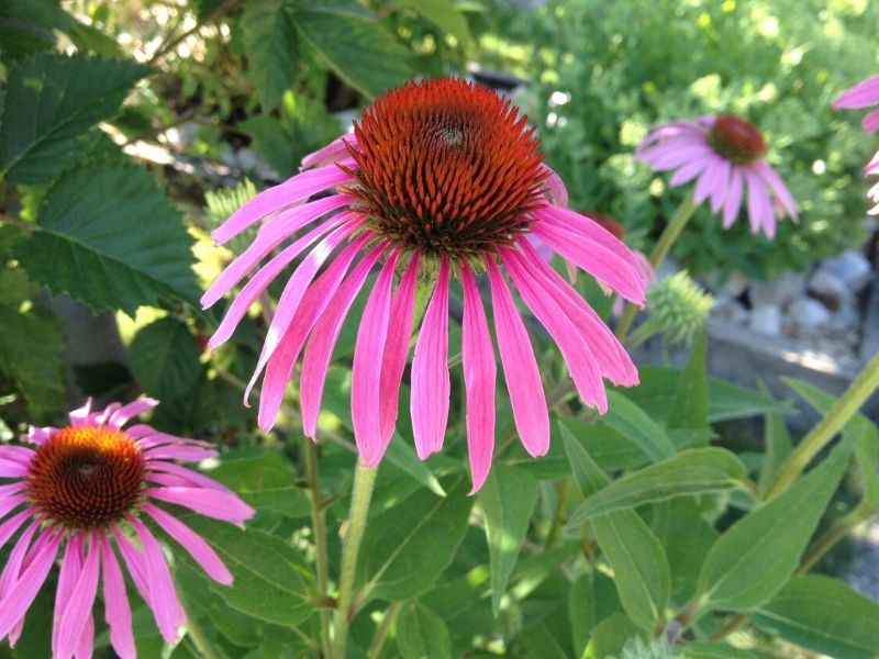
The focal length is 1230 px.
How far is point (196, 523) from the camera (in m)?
0.284
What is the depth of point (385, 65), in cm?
35.7
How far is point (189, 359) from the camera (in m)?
0.387
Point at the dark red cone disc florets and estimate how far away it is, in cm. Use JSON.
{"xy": [447, 167], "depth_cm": 24.6}
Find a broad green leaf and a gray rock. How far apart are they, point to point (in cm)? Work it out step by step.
Broad green leaf: at (625, 545), depth ≈ 28.6 cm
Gray rock: at (777, 290), depth ≈ 86.2 cm
Difference across the image ≈ 20.9 cm
Depth difference = 86.2 - 28.6 = 57.6 cm
Straight-line distance = √(difference across the image² + depth difference²) = √(20.9² + 57.6²) = 61.3 cm
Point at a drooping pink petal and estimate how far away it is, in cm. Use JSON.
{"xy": [478, 381], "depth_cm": 22.8}
